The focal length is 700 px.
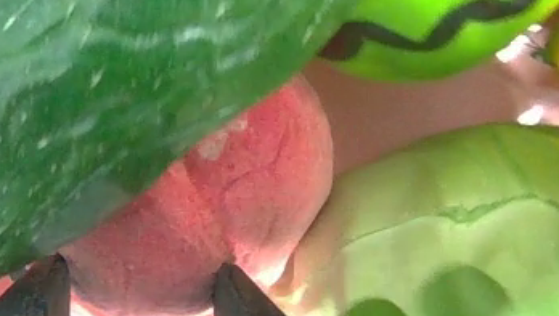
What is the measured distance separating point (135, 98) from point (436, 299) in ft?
0.220

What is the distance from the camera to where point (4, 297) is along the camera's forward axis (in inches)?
4.40

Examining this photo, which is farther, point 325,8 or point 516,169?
point 516,169

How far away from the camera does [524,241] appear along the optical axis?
13.0cm

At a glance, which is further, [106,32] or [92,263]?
[92,263]

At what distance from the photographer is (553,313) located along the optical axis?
0.407 feet

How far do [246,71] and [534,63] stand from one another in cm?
13.0

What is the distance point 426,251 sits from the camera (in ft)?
0.421

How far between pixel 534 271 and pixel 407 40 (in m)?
0.045

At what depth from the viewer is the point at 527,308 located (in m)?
0.124

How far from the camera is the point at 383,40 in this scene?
12.5 cm

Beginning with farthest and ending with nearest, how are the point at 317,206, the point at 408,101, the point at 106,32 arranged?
the point at 408,101, the point at 317,206, the point at 106,32

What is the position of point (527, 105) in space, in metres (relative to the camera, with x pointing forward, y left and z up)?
(0.199, -0.064, 0.014)

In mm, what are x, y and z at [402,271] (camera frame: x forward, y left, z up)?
(128, -21, -20)

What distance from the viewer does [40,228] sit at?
0.097 metres

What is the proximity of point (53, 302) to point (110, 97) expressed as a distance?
4.9 cm

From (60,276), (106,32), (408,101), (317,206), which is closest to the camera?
(106,32)

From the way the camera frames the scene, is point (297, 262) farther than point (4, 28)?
Yes

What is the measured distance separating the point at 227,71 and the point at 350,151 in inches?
4.61

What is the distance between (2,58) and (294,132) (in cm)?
7.2

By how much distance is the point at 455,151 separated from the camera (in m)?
0.145

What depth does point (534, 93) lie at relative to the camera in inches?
7.80

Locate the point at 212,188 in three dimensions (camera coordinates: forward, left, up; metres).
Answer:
(0.133, 0.013, -0.006)
